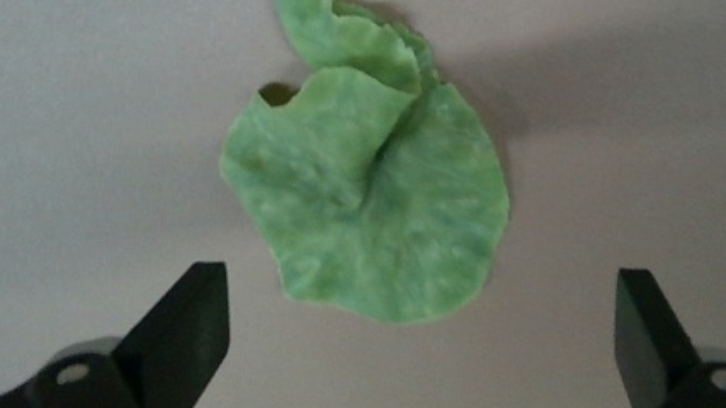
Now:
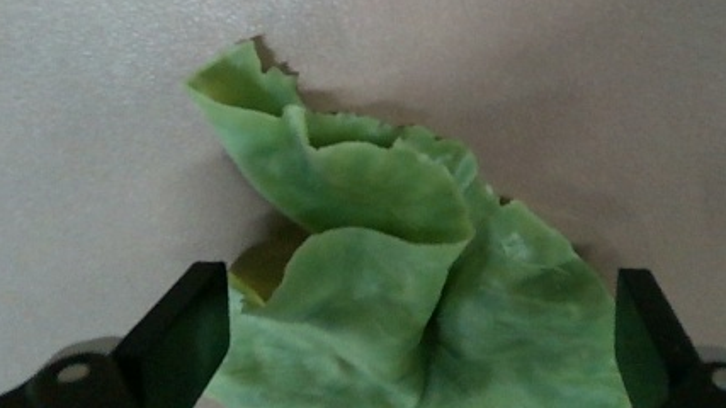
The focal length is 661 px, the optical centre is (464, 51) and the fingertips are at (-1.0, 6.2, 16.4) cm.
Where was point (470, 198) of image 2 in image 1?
[422, 75]
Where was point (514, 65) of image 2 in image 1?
out of view
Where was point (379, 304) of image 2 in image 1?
[353, 122]
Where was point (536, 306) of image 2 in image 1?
[450, 157]
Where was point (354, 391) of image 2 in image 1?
[320, 190]
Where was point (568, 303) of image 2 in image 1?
[470, 159]
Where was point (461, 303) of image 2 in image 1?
[401, 144]
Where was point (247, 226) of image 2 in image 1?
[276, 67]
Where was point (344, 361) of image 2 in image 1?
[318, 166]
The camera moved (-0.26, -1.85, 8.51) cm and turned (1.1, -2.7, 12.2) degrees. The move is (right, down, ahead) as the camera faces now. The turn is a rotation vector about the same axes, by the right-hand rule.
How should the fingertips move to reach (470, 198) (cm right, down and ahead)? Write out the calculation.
Same point in image 1: (422, 75)
Lens distortion: small
Without the rotation = (422, 75) rotated by (-1.1, 2.7, -12.2) degrees = (460, 93)
Parallax in y = 93 - 198 = -105 px
Pixels from centre = 93 - 51 = 42 px
Depth = (focal length * move down - pixels from centre * move ahead) / parallax = (661 * (-1.85) - 42 * 8.51) / (-105) = (-1222.85 - 357.42) / (-105) = -1580.27 / (-105) = 15.1 cm
Right of the camera = (x - centre x) * depth / focal length = (470 - 464) * 15.1 / 661 = 0.1 cm
Down from the camera = (y - centre y) * depth / focal length = (198 - 51) * 15.1 / 661 = 3.4 cm
Offset = (right, down, depth) - fingertips = (0.1, 3.4, 15.1) - (-1.0, 6.2, 16.4) = (1.1, -2.8, -1.3) cm
Is that point where the fingertips would close? no
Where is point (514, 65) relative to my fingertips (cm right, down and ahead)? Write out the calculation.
Same point in image 1: out of view, so can't triangulate
Depth ≈ 14.7 cm
Right of the camera = (x - centre x) * depth / focal length = (514 - 464) * 14.7 / 661 = 1.1 cm
Down from the camera = (y - centre y) * depth / focal length = (65 - 51) * 14.7 / 661 = 0.3 cm
Offset = (right, down, depth) - fingertips = (1.1, 0.3, 14.7) - (-1.0, 6.2, 16.4) = (2.1, -5.9, -1.7) cm
Is that point where the fingertips would close? no
